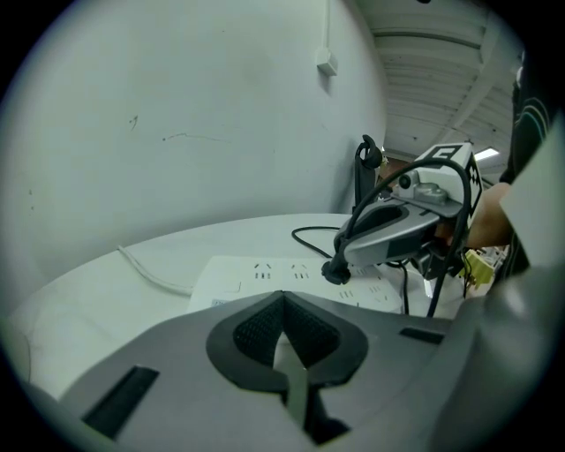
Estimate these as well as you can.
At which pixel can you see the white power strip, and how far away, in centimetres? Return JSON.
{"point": [252, 273], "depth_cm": 13}
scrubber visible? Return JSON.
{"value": false}
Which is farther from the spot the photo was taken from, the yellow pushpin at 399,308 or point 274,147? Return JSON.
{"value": null}
